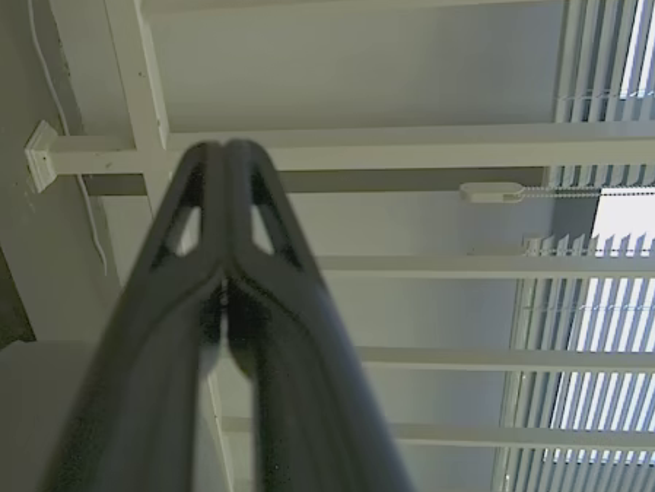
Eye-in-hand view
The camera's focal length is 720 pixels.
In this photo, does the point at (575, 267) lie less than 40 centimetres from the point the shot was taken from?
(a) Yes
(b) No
b
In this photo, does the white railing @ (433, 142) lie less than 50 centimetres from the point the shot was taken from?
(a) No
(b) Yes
a
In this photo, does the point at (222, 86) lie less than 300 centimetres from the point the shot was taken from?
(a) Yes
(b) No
a
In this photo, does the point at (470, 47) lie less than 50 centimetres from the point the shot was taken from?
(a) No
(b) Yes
a
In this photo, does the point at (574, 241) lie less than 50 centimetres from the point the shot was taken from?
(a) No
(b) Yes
a
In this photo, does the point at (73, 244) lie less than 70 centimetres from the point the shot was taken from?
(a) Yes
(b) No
b
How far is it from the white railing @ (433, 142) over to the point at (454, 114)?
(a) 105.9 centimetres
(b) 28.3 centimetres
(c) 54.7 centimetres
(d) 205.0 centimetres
b
